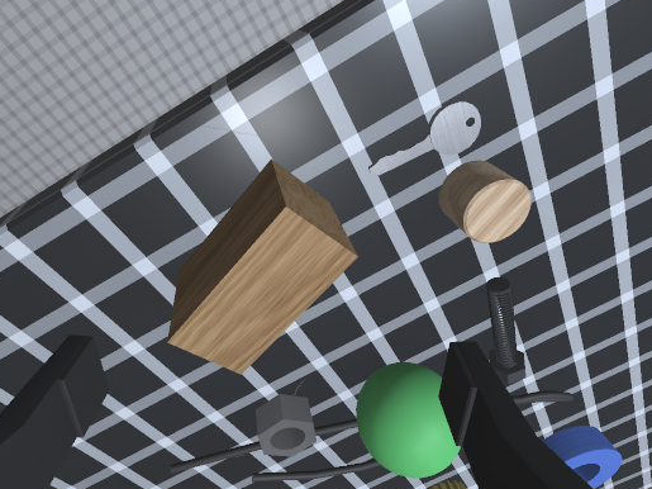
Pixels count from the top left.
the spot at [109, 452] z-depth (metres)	0.235
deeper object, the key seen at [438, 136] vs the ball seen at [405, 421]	ball
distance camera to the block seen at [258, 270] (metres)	0.136
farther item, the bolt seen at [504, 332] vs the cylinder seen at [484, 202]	bolt
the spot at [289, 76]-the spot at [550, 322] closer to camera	spot at [289, 76]
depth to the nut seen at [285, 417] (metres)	0.228
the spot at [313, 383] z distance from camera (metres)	0.242
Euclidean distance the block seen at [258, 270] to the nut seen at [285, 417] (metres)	0.127
